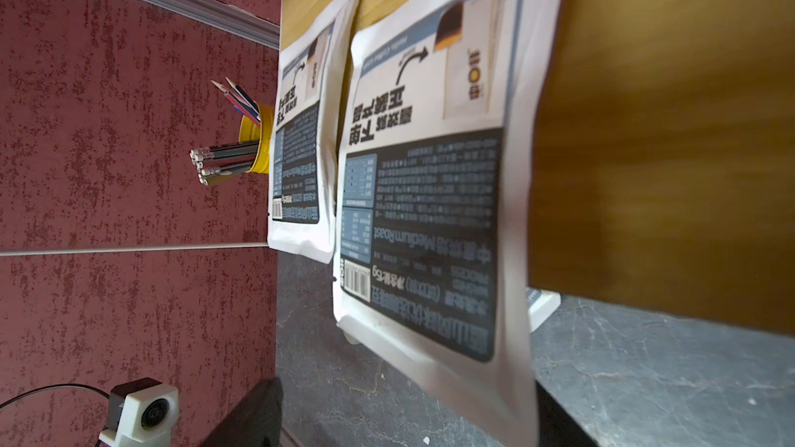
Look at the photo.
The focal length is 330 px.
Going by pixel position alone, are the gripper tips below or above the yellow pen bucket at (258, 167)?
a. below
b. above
a
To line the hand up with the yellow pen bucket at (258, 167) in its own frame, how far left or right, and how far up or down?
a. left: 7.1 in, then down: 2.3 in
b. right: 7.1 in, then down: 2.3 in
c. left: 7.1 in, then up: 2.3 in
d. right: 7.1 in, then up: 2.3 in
a
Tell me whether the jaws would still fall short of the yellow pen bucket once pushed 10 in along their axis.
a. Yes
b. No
a
